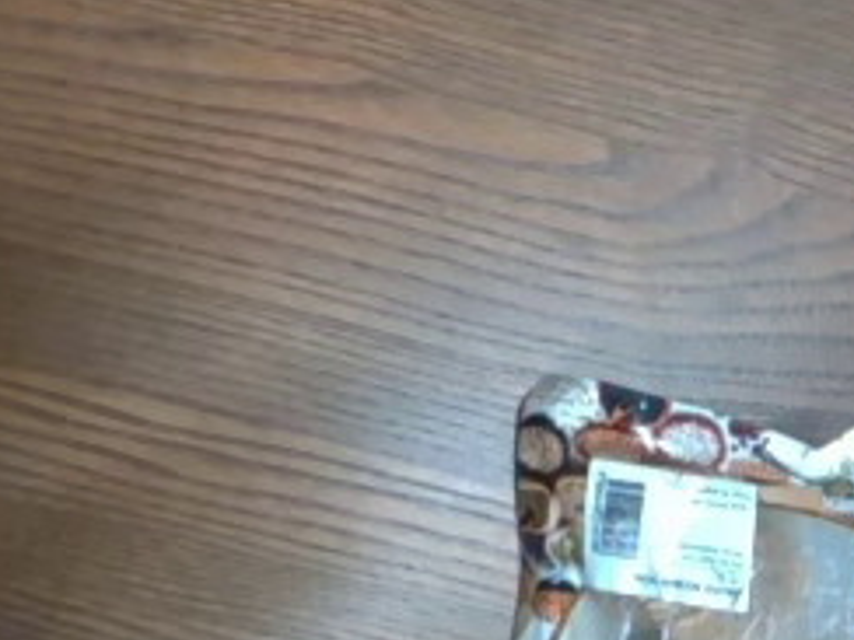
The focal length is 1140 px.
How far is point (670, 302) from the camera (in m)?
0.38
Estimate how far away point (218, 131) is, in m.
0.38
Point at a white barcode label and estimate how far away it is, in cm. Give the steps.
Position in the image: (666, 515)
Opposite edges: (585, 523), (751, 548)
Size in the image = sqrt((751 - 585)**2 + (548 - 523)**2) = 168 px
True size ~ 4.8 cm
Depth = focal length * true size / size in the image = 1140 * 4.8 / 168 = 32.6 cm
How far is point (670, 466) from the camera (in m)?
0.35
